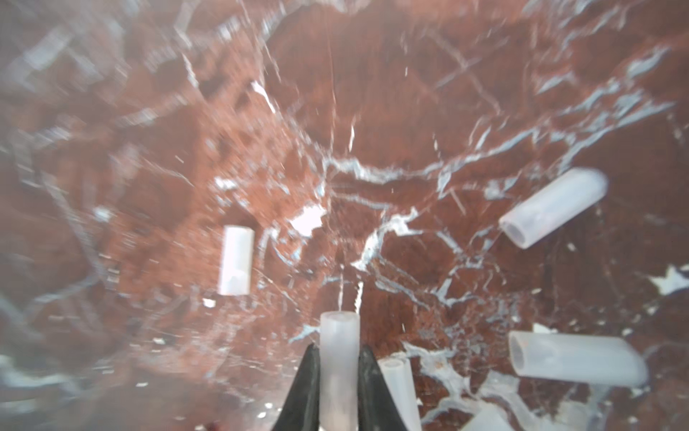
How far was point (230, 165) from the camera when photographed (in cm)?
16.5

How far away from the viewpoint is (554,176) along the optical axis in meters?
0.113

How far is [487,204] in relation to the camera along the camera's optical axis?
0.387ft

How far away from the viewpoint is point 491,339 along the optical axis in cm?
10.7

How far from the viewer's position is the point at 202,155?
174 mm

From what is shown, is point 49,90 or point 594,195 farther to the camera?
point 49,90

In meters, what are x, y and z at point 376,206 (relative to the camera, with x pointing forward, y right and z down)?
(0.133, 0.022, -0.005)

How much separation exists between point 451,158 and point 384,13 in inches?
4.01

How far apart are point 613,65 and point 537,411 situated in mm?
150

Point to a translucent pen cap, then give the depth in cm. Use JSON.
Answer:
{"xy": [340, 336], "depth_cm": 8.5}

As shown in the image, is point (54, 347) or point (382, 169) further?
point (54, 347)

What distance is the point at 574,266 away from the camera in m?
0.104

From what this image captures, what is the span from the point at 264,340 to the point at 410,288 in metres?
0.085

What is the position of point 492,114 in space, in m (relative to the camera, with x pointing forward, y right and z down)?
(0.125, 0.081, -0.050)

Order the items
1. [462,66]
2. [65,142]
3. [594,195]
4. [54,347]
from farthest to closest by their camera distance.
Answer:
[65,142] > [54,347] > [462,66] > [594,195]

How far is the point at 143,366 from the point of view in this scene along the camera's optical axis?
0.154 m

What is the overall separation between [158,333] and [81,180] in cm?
15.1

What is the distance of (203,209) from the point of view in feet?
0.539
